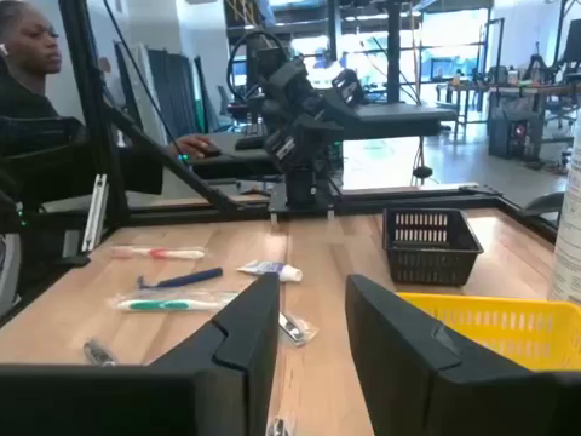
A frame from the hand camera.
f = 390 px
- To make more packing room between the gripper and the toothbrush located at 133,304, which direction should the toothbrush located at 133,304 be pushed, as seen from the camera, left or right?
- Left.
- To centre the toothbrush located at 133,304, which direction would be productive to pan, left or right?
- Left.
